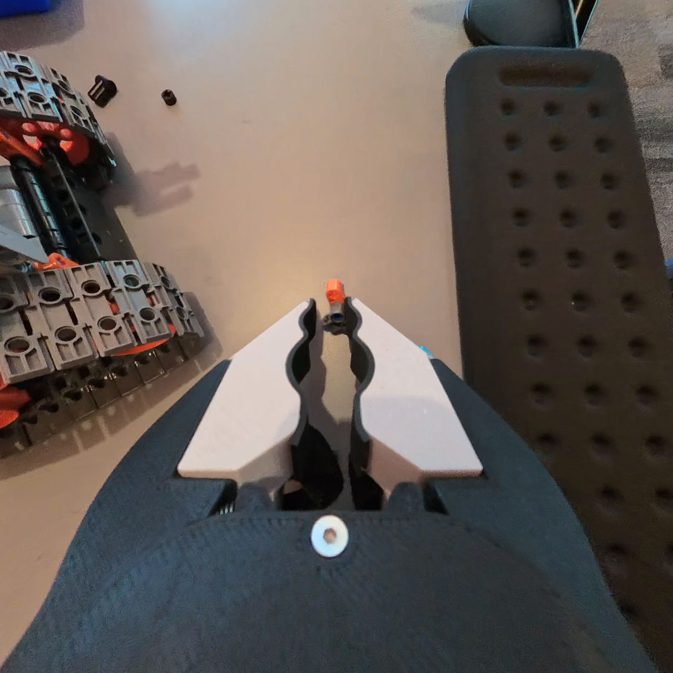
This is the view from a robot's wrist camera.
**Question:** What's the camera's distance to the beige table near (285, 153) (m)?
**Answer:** 0.175

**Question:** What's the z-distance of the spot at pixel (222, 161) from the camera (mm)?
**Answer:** 173

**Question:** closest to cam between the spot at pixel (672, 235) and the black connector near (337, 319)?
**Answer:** black connector near (337, 319)

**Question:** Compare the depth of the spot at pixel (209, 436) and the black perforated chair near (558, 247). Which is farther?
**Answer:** black perforated chair near (558, 247)

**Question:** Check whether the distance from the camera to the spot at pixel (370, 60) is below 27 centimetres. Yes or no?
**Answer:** Yes

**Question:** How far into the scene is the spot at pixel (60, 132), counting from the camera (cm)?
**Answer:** 14.8

